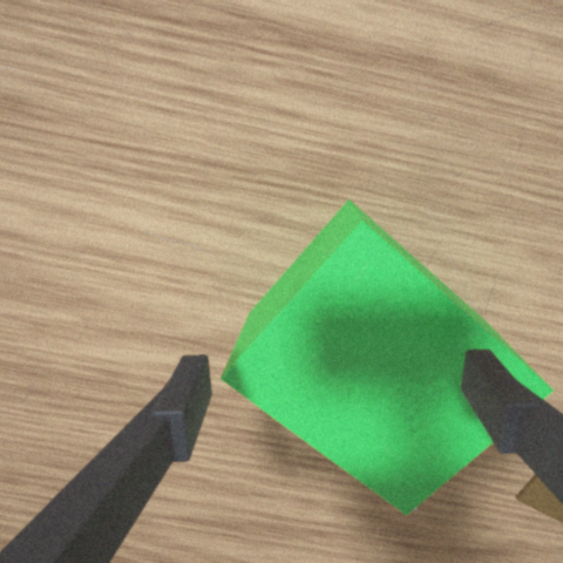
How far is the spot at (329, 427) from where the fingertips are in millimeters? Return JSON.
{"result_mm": 40}
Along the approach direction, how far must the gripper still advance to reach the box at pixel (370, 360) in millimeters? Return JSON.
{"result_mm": 19}
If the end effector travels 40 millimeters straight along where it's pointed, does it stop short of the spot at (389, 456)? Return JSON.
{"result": false}
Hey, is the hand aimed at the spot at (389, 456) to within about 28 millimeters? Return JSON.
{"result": false}
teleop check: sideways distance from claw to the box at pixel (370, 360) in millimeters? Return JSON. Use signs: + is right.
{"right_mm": 14}
